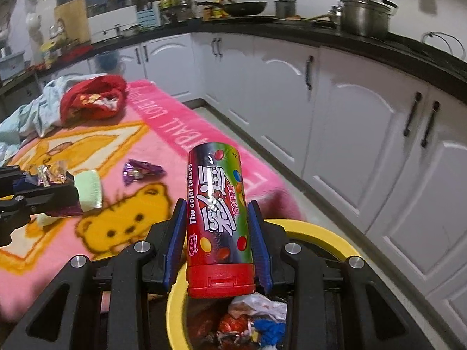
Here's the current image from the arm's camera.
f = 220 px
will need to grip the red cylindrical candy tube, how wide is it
1.2 inches
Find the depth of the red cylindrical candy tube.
4.0 inches
